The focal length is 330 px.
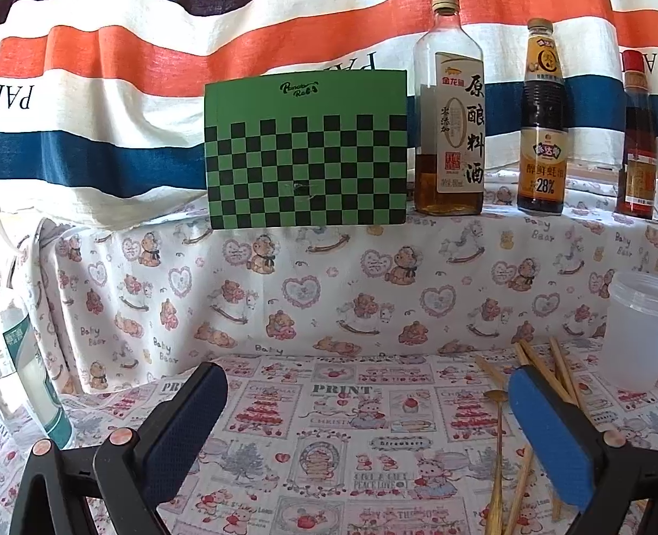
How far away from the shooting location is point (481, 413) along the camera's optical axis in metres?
0.236

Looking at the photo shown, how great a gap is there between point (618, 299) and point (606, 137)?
0.186 m

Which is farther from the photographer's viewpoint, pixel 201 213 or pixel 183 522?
pixel 201 213

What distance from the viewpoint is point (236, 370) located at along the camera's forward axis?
32.2 cm

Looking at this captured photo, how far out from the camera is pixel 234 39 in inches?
11.59

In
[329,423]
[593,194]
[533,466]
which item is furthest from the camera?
[593,194]

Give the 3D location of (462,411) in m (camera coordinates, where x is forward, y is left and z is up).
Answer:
(0.242, -0.108, -0.121)

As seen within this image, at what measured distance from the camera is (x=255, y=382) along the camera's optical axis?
0.995 ft

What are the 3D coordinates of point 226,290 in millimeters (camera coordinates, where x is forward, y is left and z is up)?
(324, 104, -23)

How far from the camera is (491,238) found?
29.4 cm

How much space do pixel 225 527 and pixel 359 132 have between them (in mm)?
296

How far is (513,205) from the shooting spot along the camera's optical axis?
377 mm

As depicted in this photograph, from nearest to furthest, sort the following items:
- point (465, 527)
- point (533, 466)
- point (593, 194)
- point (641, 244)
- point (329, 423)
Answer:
point (465, 527) → point (533, 466) → point (329, 423) → point (641, 244) → point (593, 194)

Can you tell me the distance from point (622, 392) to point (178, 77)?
0.581 metres

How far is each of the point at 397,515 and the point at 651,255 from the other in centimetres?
42.8

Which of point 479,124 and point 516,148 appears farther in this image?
point 516,148

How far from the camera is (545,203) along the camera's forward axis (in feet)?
1.026

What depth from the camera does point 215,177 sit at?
27.2 centimetres

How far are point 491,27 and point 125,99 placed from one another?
414 millimetres

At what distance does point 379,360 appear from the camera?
1.089 ft

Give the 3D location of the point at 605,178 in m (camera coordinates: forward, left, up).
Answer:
(0.395, -0.451, 0.151)

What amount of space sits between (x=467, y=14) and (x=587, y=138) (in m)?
0.198

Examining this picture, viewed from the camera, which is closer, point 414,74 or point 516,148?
point 414,74
